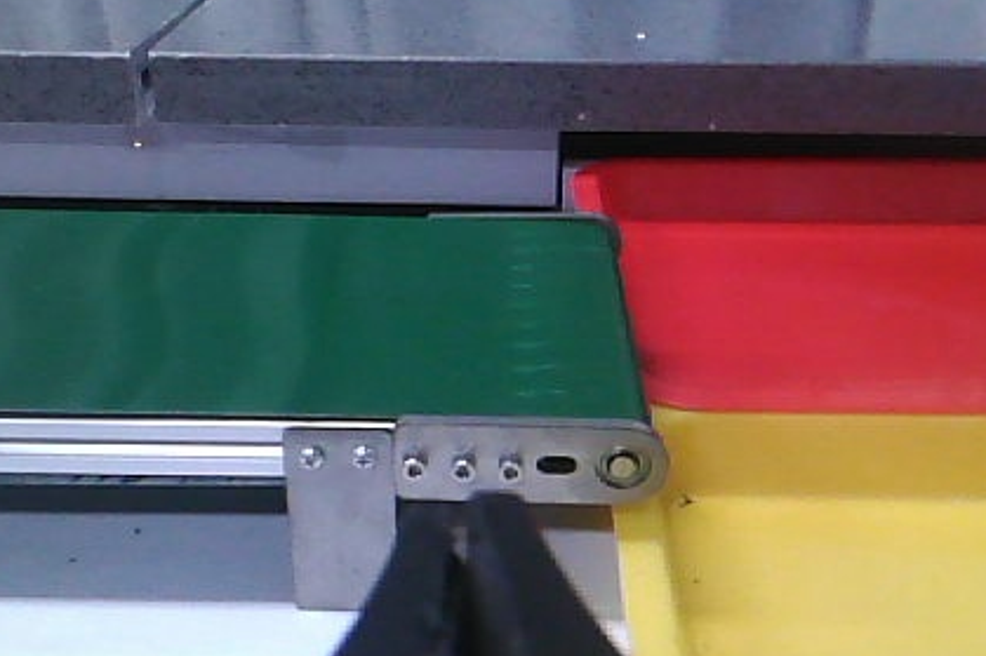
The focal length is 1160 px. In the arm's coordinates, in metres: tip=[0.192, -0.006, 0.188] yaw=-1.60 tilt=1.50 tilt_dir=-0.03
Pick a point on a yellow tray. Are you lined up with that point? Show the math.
Yellow tray: pixel (933, 631)
Spot straight below the gripper: below the image
Error right in the image ≈ 0.133 m
Error up in the image ≈ 0.186 m
Image right, in the arm's axes = (cos(yaw), sin(yaw)) = (cos(-1.60), sin(-1.60)) = (-0.029, -1.000)
Image up, in the arm's axes = (-sin(yaw), cos(yaw)) = (1.000, -0.029)
Move = error right * image right + error up * image up = 0.133 * (-0.029, -1.000) + 0.186 * (1.000, -0.029) = (0.182, -0.138) m
New position = tip + move = (0.192, -0.006) + (0.182, -0.138) = (0.374, -0.144) m
Length of the move = sqrt(0.182^2 + (-0.138)^2) = 0.228 m
Lined up (within 0.02 m)? 0.228 >= 0.02, so no
